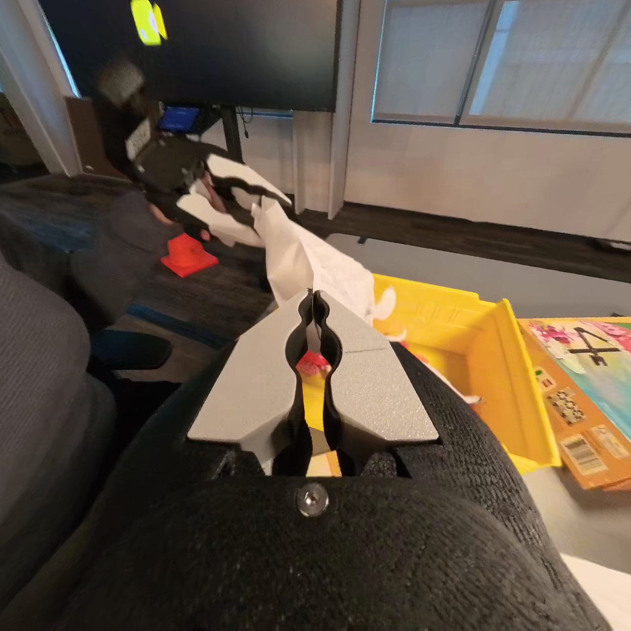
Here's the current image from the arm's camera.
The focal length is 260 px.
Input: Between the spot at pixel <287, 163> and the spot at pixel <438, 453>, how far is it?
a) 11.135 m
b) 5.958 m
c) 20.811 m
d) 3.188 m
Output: d
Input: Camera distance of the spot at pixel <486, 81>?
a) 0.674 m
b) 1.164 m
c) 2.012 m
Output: c
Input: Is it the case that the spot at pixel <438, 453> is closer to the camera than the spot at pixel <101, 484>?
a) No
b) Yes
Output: b
